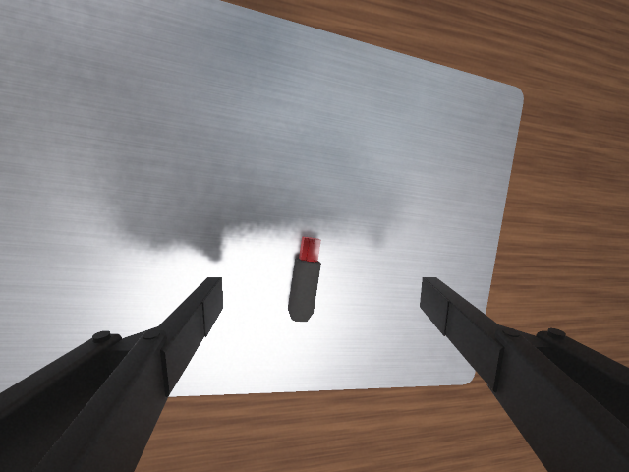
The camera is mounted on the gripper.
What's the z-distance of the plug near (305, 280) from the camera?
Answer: 7.6 inches
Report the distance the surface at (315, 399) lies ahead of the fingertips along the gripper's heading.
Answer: 1.8 inches
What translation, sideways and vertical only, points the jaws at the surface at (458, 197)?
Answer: right 4.3 inches / up 1.6 inches
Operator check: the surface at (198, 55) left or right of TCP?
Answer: left
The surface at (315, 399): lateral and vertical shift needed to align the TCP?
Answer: left 0.1 inches / down 4.1 inches
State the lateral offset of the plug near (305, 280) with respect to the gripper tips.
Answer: left 0.4 inches
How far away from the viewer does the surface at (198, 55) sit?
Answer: 6.9 inches
